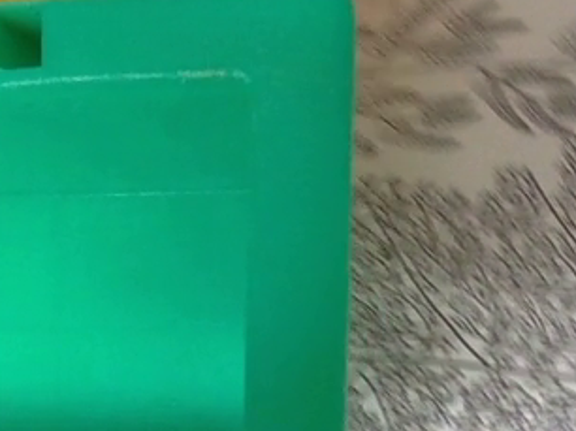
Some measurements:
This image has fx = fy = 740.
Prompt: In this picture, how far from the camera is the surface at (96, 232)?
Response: 156 mm

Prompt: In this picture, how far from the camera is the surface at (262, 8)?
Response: 73 mm

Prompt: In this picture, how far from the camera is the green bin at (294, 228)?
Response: 72 mm

